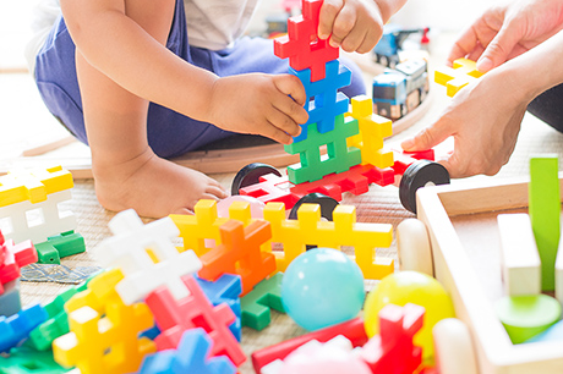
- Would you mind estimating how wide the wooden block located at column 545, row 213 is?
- Roughly 2.6 centimeters.
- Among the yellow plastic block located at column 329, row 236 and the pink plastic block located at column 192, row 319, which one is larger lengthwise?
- The yellow plastic block.
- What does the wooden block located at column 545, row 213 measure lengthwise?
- Roughly 11.2 centimeters.
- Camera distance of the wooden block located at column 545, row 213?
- Roughly 90.6 centimeters.
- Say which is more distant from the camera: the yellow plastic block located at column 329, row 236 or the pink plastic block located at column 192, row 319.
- The yellow plastic block.
